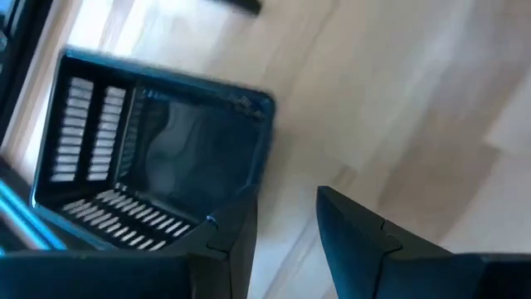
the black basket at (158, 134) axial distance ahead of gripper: 11 cm
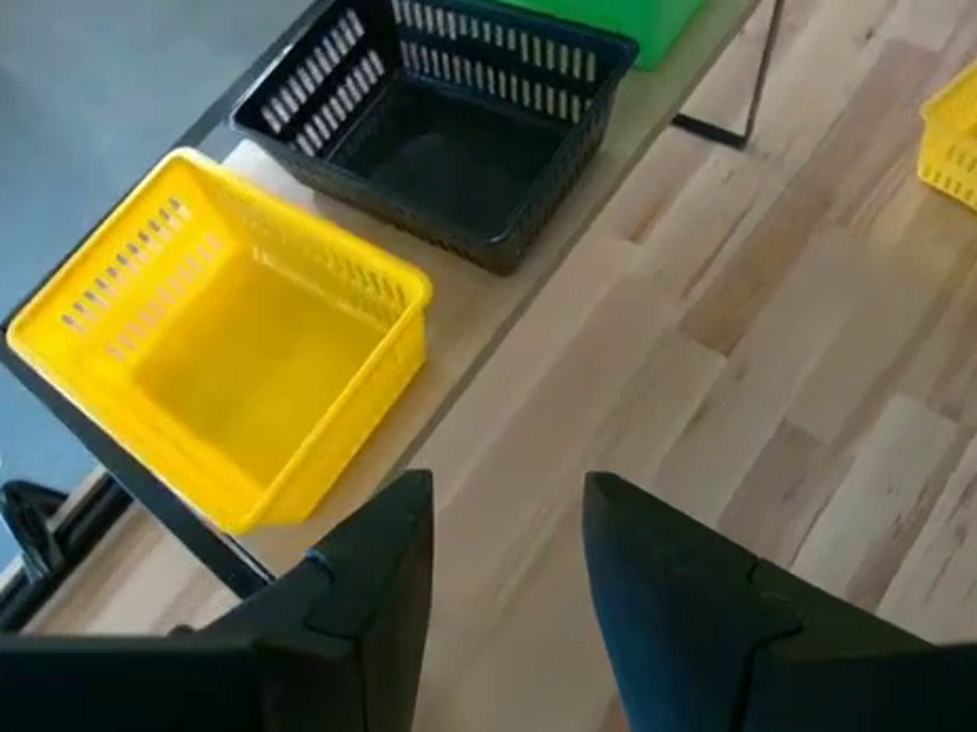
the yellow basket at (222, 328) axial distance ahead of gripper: 23 cm
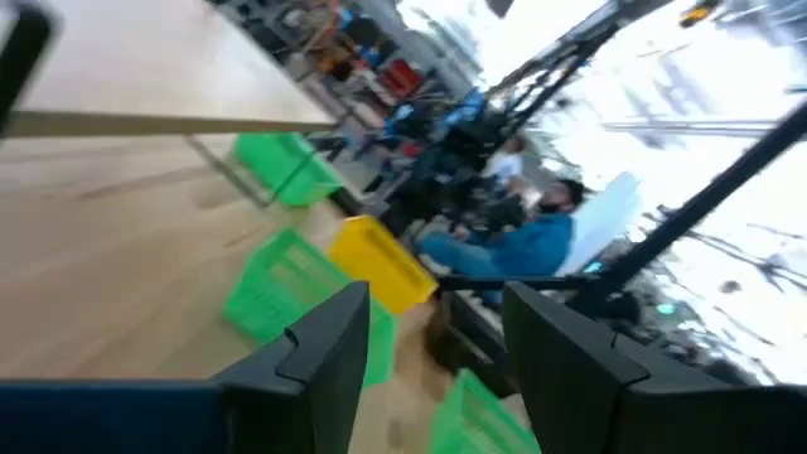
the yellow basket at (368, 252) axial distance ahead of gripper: 41 cm
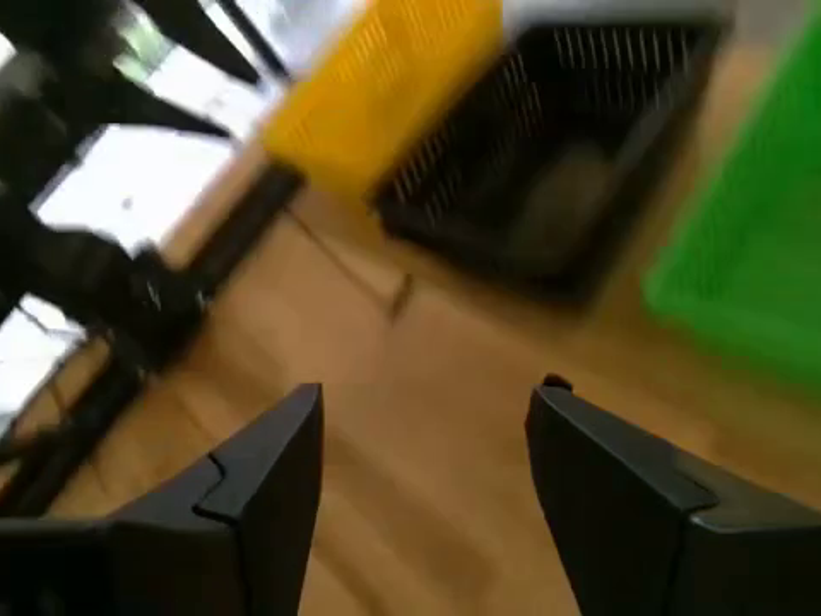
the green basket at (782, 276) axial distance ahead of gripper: 17 cm
